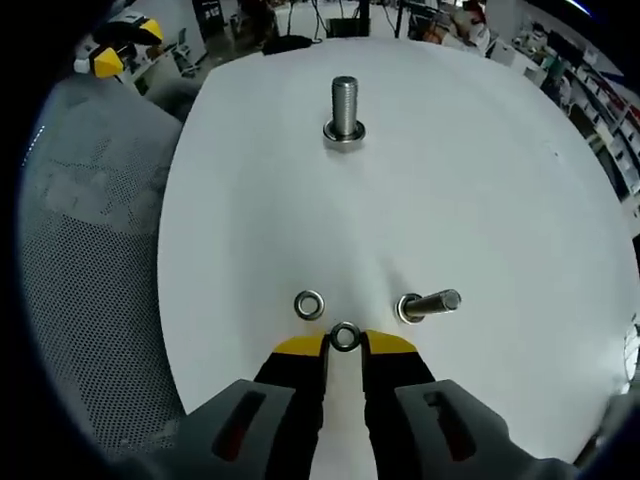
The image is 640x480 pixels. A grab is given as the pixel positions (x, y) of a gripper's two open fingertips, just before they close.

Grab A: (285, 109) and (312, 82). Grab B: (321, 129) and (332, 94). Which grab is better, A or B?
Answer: B

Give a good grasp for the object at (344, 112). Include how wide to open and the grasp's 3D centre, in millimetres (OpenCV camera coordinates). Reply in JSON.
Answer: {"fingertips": [[326, 106], [361, 116]], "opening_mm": 33, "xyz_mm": [6, -103, 147]}

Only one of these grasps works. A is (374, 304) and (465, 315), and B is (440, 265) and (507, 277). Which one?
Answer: A

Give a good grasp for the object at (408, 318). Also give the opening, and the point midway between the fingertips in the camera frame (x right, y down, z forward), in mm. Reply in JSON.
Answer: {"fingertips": [[373, 307], [467, 302]], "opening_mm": 55, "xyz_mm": [46, 34, 99]}

